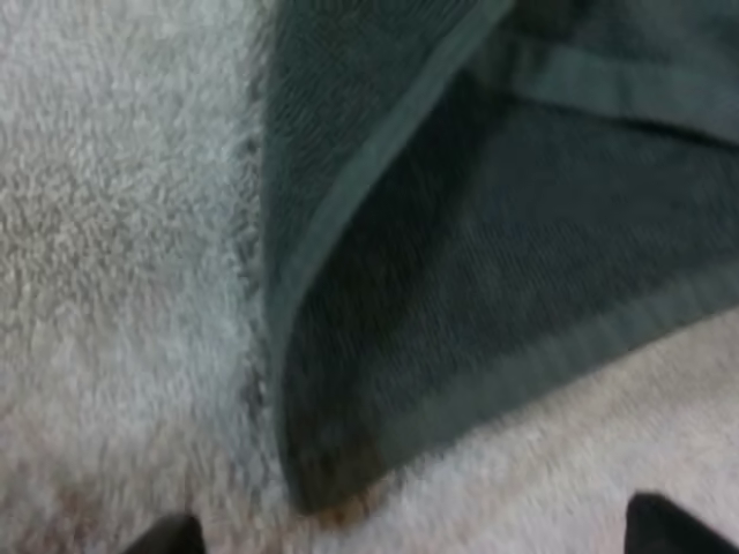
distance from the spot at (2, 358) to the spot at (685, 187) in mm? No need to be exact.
Around 182 mm, point to point.
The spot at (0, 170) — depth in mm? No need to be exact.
I'd say 139 mm.
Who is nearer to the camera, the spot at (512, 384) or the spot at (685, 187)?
The spot at (512, 384) is in front.
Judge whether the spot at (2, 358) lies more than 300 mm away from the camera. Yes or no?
no
